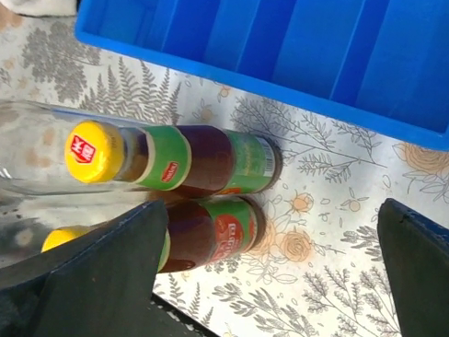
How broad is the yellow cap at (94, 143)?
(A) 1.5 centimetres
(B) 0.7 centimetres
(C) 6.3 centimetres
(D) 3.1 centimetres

D

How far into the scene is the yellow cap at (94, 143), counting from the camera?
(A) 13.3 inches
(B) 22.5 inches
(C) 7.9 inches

C

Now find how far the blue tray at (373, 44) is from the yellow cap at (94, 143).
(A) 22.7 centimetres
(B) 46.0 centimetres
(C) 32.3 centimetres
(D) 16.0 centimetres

A

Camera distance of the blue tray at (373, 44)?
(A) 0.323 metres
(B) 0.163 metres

A

